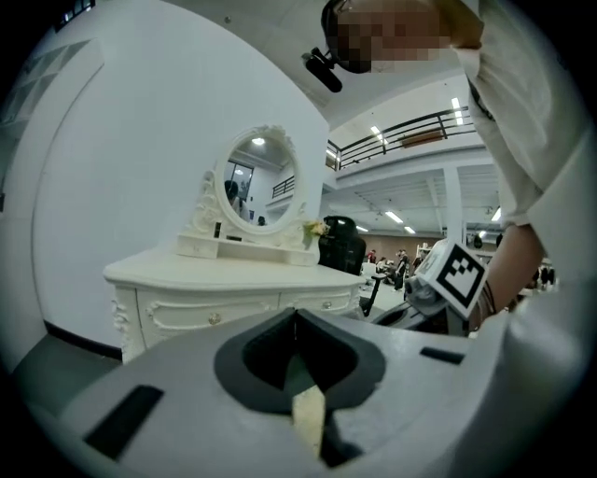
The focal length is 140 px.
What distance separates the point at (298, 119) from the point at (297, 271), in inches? 42.5 inches
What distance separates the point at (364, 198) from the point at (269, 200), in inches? 149.0 inches
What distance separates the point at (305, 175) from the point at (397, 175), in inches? 87.9 inches
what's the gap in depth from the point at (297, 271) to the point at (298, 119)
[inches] 9.1 inches
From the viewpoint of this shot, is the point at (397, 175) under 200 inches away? Yes
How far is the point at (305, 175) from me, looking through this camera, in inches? 36.7 inches
